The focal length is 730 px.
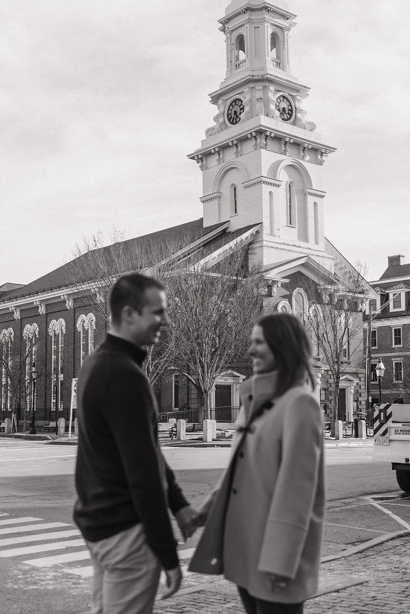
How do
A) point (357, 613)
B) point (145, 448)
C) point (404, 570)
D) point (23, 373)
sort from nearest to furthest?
point (145, 448) → point (357, 613) → point (404, 570) → point (23, 373)

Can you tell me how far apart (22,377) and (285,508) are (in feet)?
164

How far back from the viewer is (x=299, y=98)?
52844mm

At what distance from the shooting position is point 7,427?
155 ft

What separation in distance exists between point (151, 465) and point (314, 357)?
45.4 metres

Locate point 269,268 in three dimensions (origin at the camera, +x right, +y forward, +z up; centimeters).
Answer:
(400, 4491, 237)

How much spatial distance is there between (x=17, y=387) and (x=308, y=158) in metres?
26.1

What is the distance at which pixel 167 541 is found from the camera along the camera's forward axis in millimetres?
3004

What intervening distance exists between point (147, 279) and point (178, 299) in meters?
31.9

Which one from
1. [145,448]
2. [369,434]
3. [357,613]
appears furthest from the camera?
[369,434]

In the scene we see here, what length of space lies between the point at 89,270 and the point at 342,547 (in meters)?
30.5

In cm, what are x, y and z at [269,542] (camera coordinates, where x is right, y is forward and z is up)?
(26, 298, -97)

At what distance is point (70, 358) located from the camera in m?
50.4

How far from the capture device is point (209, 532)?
333cm

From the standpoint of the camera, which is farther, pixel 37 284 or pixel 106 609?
pixel 37 284

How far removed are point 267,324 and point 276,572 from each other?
105 cm

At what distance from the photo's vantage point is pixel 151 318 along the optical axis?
10.6 feet

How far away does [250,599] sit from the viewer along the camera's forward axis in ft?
10.8

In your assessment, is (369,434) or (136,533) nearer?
(136,533)

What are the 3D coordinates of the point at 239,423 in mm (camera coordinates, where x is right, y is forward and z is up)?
(164, 3404, -547)

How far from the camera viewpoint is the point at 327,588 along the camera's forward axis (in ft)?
20.1

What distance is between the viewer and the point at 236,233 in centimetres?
4834

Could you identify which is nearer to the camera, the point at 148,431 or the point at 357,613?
the point at 148,431
